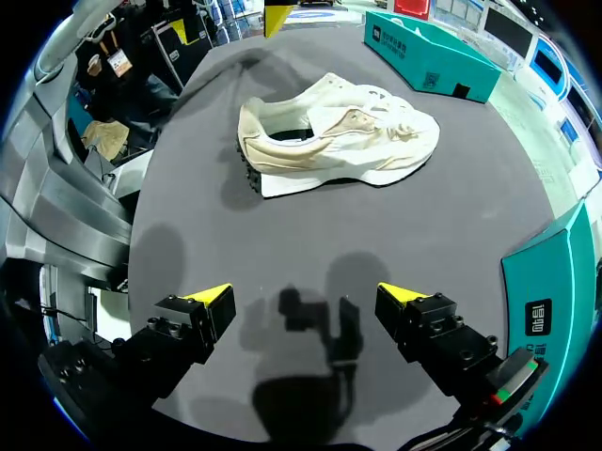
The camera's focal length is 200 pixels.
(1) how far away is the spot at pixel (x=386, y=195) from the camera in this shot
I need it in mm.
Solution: 253 mm.
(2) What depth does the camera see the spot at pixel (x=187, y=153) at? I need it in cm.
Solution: That's 32 cm.
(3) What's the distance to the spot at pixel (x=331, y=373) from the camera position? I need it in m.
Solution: I'd estimate 0.17 m.
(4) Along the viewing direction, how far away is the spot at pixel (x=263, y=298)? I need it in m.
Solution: Somewhere near 0.21 m.
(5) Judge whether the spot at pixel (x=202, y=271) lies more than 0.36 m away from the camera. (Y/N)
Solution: N
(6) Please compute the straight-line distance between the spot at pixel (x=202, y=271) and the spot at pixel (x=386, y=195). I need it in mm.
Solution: I get 265 mm.
